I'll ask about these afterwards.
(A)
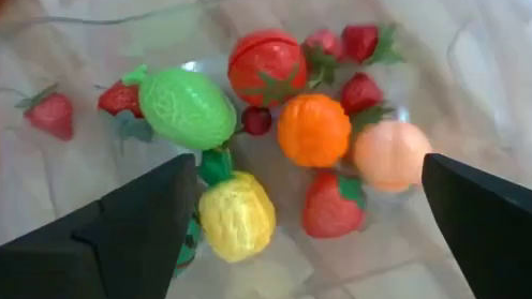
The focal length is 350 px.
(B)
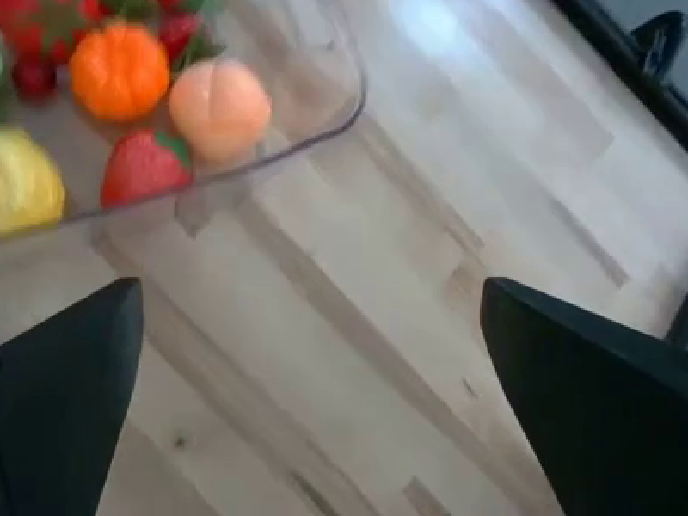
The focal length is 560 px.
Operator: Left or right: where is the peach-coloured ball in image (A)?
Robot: Right.
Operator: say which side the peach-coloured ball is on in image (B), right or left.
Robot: Left.
